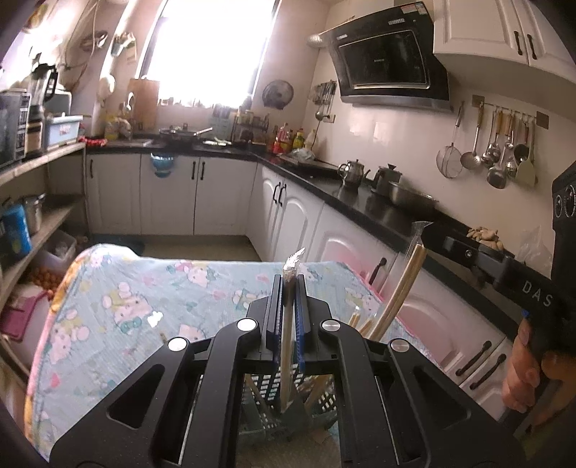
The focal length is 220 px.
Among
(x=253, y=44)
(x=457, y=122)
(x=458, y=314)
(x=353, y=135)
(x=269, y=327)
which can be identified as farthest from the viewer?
(x=253, y=44)

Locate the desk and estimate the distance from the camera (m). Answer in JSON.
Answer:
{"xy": [360, 205], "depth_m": 0.748}

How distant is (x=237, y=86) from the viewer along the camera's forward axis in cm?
171.5

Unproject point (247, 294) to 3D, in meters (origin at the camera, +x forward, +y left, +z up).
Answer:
(0.469, 0.089, -0.142)

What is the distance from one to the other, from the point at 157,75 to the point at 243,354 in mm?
2236

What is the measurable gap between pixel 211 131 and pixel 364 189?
1.394 metres

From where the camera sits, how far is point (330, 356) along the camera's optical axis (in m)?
0.066

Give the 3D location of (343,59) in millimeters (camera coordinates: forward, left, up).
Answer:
(1159, -381, 1163)

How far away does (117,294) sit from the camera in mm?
341

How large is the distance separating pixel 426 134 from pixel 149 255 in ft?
6.004

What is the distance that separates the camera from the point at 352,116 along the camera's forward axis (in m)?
1.449

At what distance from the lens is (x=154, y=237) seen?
1452 mm

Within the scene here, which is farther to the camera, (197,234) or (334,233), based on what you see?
(197,234)

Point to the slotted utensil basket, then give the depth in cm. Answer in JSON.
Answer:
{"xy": [268, 392], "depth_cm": 22.3}

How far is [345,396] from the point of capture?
47mm

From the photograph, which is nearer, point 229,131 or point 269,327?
point 269,327

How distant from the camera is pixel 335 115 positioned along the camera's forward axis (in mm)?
1606

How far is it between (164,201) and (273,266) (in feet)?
3.682

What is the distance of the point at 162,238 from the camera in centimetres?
146.8
